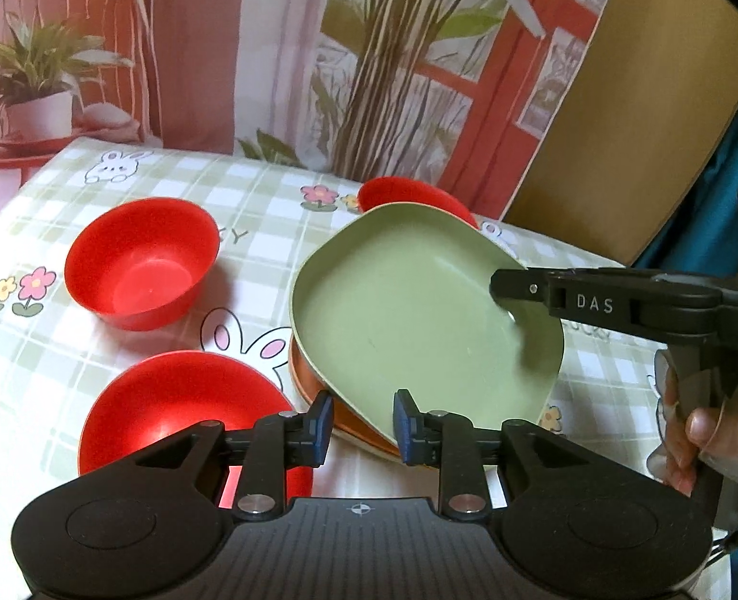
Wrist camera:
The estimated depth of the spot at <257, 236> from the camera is 29.0 cm.
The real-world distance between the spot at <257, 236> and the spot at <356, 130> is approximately 18.1 cm.
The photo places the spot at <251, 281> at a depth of 26.1 cm.
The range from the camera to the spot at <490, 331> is 21.0 cm.
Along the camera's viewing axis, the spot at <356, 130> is 37.5 cm out.
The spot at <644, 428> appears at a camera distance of 28.4 cm.
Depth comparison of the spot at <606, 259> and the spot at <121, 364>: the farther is the spot at <606, 259>.
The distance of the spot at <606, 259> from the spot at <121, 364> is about 59.2 cm.
